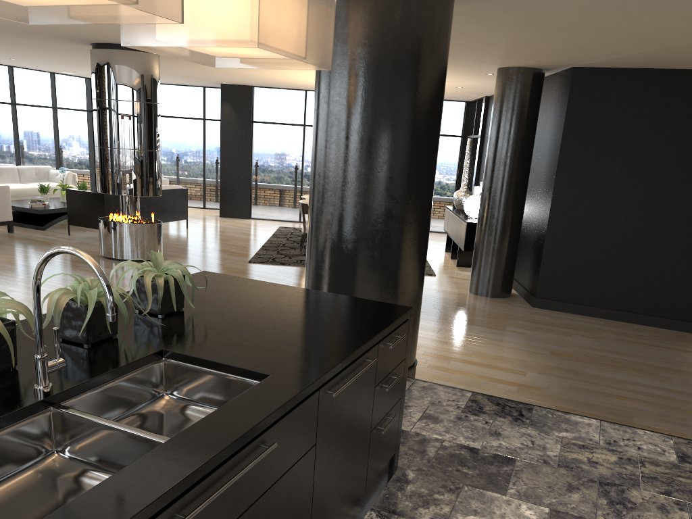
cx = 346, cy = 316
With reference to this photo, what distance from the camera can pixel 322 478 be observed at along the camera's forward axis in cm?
205

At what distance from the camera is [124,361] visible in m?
1.89

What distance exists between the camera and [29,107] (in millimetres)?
12193

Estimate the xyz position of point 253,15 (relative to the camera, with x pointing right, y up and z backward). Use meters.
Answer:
(-0.28, 0.92, -1.82)

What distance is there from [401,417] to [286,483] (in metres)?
1.21

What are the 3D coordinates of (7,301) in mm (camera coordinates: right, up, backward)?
(-975, 45, -1717)

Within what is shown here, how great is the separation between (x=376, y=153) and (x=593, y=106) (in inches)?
157

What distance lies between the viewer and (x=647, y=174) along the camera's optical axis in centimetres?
647

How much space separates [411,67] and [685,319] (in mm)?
4797

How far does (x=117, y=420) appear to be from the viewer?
1869 millimetres

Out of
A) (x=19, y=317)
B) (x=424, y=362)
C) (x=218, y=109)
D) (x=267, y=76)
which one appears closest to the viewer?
(x=424, y=362)

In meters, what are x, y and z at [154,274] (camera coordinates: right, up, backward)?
(-0.73, 0.16, -2.29)

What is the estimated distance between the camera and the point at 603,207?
6718 mm

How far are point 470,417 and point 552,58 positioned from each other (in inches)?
169

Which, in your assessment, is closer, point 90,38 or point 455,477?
point 455,477

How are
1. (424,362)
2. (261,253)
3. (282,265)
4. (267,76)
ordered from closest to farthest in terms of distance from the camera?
1. (424,362)
2. (282,265)
3. (261,253)
4. (267,76)

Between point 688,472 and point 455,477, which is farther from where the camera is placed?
point 688,472

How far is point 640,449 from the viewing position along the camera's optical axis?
3400mm

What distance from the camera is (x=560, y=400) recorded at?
4563 millimetres

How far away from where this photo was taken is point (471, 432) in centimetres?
345

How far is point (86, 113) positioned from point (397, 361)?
13.3 meters

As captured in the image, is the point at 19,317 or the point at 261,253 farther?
the point at 261,253

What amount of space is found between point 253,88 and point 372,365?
444 inches
